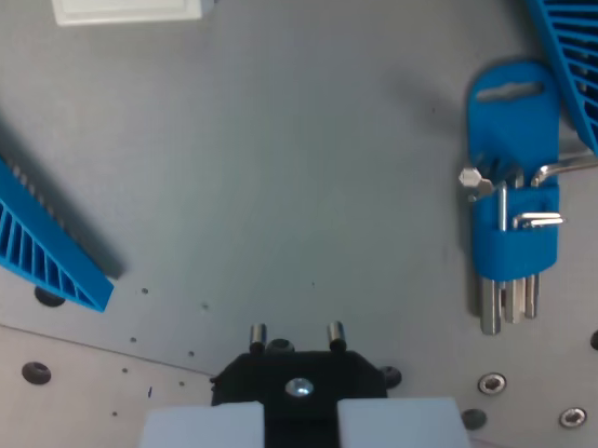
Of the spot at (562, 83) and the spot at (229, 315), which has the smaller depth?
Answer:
the spot at (562, 83)
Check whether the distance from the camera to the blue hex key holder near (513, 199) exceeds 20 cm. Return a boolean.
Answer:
true
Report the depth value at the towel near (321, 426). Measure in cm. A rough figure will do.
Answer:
I can't tell, because I don't see any towel.
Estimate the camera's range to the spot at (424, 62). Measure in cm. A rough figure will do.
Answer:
33 cm
